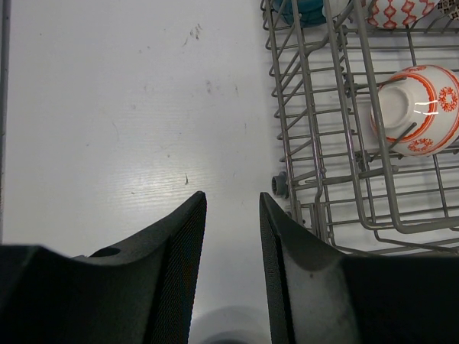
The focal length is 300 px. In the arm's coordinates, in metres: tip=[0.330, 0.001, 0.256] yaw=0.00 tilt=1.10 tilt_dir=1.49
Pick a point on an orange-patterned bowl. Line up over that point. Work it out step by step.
Orange-patterned bowl: at (430, 98)
Spot straight below the gripper: (211, 216)
Error right in the picture ≈ 0.228 m
Error up in the picture ≈ 0.123 m
Picture right, in the arm's axes = (cos(yaw), sin(yaw)) = (cos(0.00), sin(0.00)) = (1.000, 0.000)
Picture up, in the arm's axes = (-sin(yaw), cos(yaw)) = (0.000, 1.000)
Move = error right × picture right + error up × picture up = 0.228 × (1.000, 0.000) + 0.123 × (0.000, 1.000) = (0.228, 0.123) m
Goal = tip + move = (0.330, 0.001) + (0.228, 0.123) = (0.558, 0.124) m
Distance to move = √(0.228² + 0.123²) = 0.259 m
Lined up before the move (within 0.02 m)? 0.259 ≥ 0.02, so no
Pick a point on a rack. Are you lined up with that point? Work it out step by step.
Rack: at (359, 194)
Spot straight below the gripper: (211, 216)
Error right in the picture ≈ 0.098 m
Error up in the picture ≈ 0.009 m
Picture right, in the arm's axes = (cos(yaw), sin(yaw)) = (cos(0.00), sin(0.00)) = (1.000, 0.000)
Picture up, in the arm's axes = (-sin(yaw), cos(yaw)) = (0.000, 1.000)
Move = error right × picture right + error up × picture up = 0.098 × (1.000, 0.000) + 0.009 × (0.000, 1.000) = (0.098, 0.009) m
Goal = tip + move = (0.330, 0.001) + (0.098, 0.009) = (0.428, 0.010) m
Distance to move = √(0.098² + 0.009²) = 0.098 m
Lined up (within 0.02 m)? 0.098 ≥ 0.02, so no
